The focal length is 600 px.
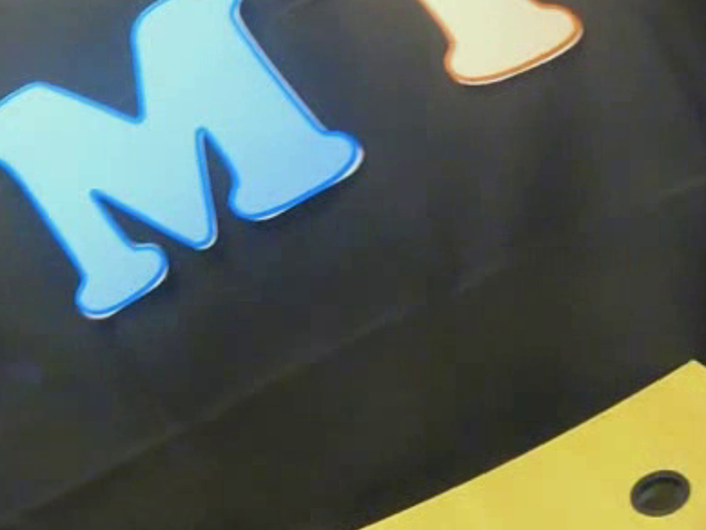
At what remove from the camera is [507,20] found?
2.041 ft

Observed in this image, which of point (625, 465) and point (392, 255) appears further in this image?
point (392, 255)

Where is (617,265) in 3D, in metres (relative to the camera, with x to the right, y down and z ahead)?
(0.322, -0.015, 0.662)

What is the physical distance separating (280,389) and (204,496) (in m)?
0.19

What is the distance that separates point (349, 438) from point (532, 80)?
526mm

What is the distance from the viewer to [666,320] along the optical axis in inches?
26.58

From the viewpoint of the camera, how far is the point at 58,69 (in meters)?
0.57

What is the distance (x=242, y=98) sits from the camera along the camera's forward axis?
1.999 ft

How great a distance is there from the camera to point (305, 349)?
2.115ft

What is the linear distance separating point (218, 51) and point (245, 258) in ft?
0.88

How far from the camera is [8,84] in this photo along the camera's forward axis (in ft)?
1.85

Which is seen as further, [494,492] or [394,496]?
[394,496]

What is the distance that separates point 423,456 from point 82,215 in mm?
515

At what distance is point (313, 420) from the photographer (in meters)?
0.66

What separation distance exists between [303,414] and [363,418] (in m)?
0.07

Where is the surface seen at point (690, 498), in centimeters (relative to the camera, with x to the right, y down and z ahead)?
(31.4, 20.4, 42.0)

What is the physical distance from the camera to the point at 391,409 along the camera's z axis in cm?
66.5

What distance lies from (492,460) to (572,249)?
30.8cm

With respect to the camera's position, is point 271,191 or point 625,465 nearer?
point 625,465

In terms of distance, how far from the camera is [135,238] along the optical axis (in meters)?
0.61

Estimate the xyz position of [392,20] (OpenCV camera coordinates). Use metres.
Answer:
(0.059, -0.318, 0.617)
